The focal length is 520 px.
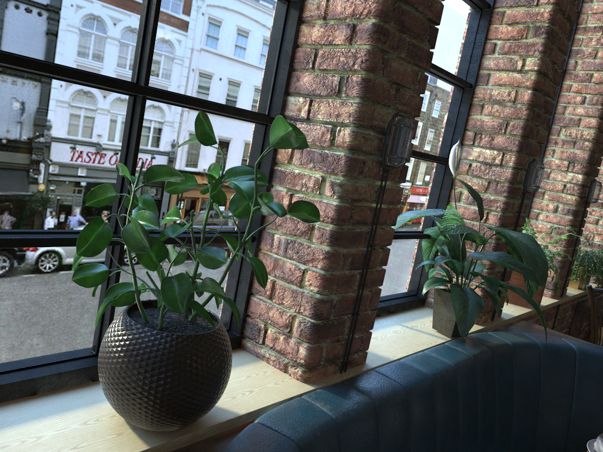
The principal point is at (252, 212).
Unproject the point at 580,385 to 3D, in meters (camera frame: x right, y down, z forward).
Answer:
(1.37, 0.72, 2.16)

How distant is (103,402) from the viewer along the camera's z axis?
1.13 metres

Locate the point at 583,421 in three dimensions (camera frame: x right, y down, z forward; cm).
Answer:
(137, 86, 214)

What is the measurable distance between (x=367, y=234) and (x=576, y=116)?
2384mm

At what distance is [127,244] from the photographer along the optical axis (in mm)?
886

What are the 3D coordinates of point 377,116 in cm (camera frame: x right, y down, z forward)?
(33, -25, 135)

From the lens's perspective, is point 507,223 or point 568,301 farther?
point 568,301

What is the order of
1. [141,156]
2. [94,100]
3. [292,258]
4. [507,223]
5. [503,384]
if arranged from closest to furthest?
[94,100] → [141,156] → [292,258] → [503,384] → [507,223]

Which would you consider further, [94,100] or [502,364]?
[502,364]

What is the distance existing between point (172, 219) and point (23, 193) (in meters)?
0.32

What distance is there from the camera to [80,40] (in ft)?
3.45

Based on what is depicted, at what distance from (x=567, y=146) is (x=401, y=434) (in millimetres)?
2453

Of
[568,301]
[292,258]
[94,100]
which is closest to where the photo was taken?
[94,100]

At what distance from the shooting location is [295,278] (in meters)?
1.41

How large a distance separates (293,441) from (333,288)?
41cm

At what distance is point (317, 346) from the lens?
1.40 meters

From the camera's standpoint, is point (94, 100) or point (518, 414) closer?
point (94, 100)

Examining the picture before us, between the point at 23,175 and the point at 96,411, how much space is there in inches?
20.1

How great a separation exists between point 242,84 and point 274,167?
0.25m

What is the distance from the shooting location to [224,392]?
1.26m

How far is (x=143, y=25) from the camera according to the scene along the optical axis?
3.75ft

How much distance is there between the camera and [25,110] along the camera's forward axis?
39.6 inches

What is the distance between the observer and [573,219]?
309 cm
